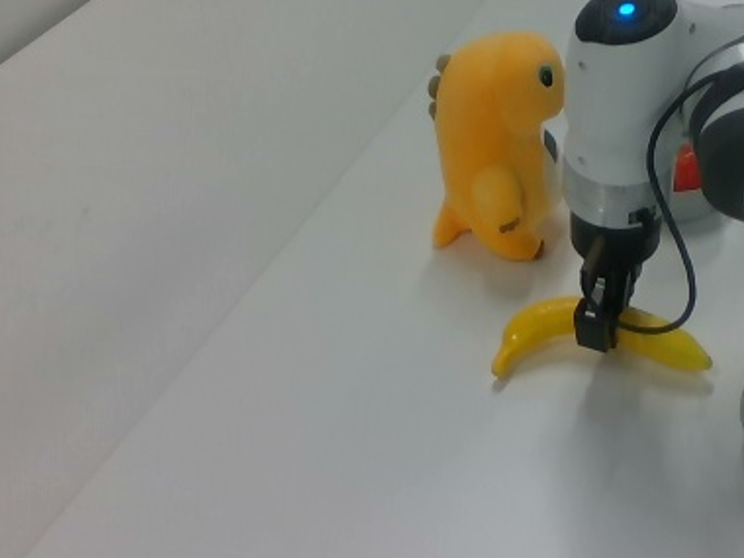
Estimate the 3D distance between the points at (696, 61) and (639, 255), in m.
0.180
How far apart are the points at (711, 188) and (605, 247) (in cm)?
14.9
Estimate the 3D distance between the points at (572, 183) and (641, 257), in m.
0.095
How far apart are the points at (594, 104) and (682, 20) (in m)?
0.083
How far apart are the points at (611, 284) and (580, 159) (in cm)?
13.5
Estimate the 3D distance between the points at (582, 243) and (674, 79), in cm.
17.9
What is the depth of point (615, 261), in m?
0.961
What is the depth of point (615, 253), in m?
0.955
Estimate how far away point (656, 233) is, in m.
0.967
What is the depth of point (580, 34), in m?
0.831
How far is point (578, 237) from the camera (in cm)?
96.6
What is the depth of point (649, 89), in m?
0.830
